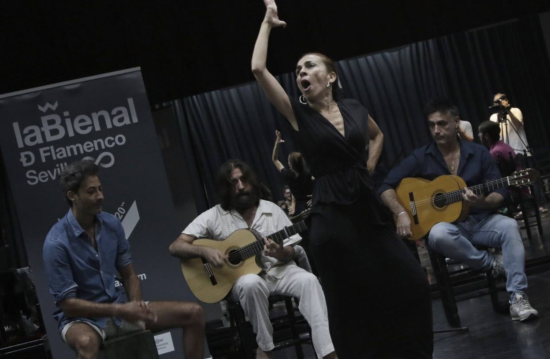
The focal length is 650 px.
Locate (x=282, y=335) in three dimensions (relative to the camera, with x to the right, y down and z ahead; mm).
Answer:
(55, 1188, 4943)

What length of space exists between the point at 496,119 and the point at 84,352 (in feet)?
16.9

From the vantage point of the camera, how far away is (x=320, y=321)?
12.4 ft

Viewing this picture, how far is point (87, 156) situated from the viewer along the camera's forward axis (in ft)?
14.7

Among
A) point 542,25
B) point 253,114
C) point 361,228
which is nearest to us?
point 361,228

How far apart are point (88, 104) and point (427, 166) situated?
235 cm

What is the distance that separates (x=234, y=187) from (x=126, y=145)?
2.86 ft

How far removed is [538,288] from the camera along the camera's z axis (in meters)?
4.80

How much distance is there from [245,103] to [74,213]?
13.2 feet

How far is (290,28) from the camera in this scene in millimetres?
5738

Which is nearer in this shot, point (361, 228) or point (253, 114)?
point (361, 228)

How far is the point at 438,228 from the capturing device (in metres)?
4.05

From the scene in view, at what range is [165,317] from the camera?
3415mm

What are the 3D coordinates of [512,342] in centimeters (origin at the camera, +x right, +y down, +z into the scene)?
(129, 89, 352)

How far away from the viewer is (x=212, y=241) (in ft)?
13.7

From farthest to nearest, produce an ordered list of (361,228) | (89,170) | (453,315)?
(453,315)
(89,170)
(361,228)

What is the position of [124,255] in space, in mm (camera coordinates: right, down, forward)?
(-824, 414, 3568)

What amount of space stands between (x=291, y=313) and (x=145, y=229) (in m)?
1.18

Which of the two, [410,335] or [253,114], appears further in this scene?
[253,114]

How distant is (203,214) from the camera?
4247 millimetres

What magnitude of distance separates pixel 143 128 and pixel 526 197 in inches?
154

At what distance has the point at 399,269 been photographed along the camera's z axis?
2438 mm

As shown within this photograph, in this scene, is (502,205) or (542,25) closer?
(502,205)
